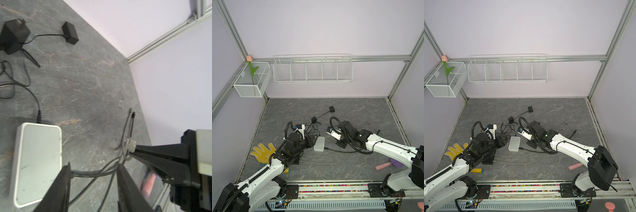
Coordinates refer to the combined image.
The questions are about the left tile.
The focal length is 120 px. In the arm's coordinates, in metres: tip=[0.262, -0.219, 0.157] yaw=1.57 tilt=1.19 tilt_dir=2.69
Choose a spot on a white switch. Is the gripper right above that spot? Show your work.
White switch: pixel (38, 165)
Spot straight below the gripper: (25, 176)
Offset right in the image ≈ 0.015 m
Offset up in the image ≈ 0.014 m
Image right, in the arm's axes = (cos(yaw), sin(yaw)) = (cos(1.57), sin(1.57)) = (0.001, 1.000)
Image up, in the arm's axes = (-sin(yaw), cos(yaw)) = (-1.000, 0.001)
Move = offset right × image right + offset up × image up = 0.015 × (0.001, 1.000) + 0.014 × (-1.000, 0.001) = (-0.014, 0.015) m
Target = tip + move = (0.262, -0.219) + (-0.014, 0.015) = (0.248, -0.204) m
Length of the move = √((-0.014)² + 0.015²) = 0.021 m
Lined up (within 0.02 m)? 0.021 ≥ 0.02, so no
